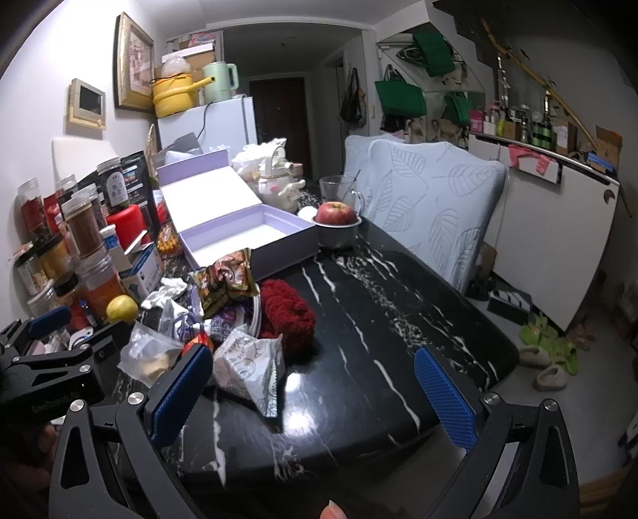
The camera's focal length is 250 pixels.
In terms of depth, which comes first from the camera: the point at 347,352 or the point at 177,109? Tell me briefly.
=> The closer one is the point at 347,352.
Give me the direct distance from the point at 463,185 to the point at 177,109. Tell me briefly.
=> It's about 1.257 m.
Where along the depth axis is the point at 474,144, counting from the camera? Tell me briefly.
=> Somewhere near 1.302 m.
